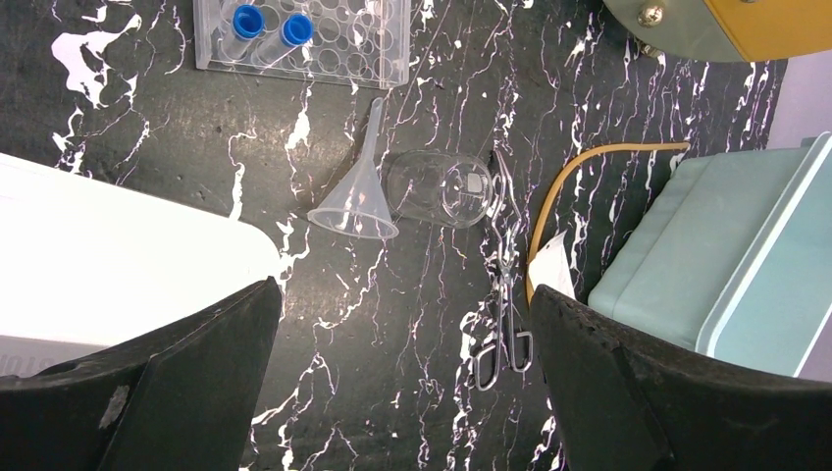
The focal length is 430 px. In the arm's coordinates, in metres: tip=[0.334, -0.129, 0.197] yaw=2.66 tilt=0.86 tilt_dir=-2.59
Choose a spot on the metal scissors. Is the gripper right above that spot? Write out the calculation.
Metal scissors: at (506, 252)
Where the gripper would land: (275, 228)
Gap right in the picture ≈ 0.220 m
Gap up in the picture ≈ -0.039 m
Picture right, in the arm's axes = (cos(yaw), sin(yaw)) = (cos(2.66), sin(2.66)) = (-0.886, 0.463)
Picture up, in the arm's axes = (-sin(yaw), cos(yaw)) = (-0.463, -0.886)
Move = gap right * picture right + gap up * picture up = 0.220 * (-0.886, 0.463) + (-0.039) * (-0.463, -0.886) = (-0.177, 0.136) m
Goal = tip + move = (0.334, -0.129) + (-0.177, 0.136) = (0.157, 0.007) m
Length of the move = sqrt((-0.177)^2 + 0.136^2) = 0.223 m
Lined up (within 0.02 m)? 0.223 >= 0.02, so no
